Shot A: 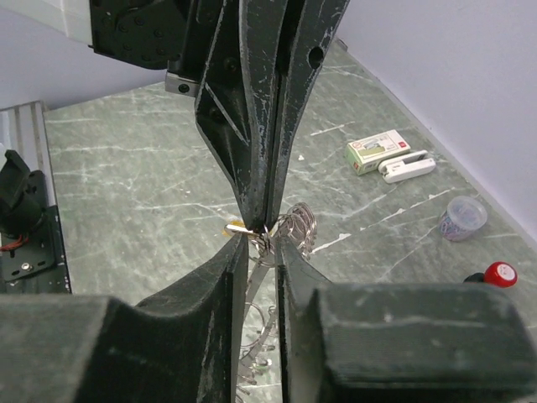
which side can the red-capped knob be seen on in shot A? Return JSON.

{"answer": "right"}

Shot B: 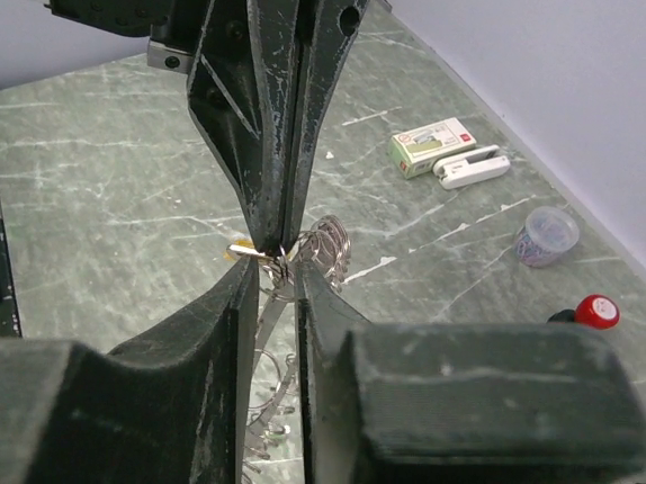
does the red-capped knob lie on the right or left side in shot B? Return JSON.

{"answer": "right"}

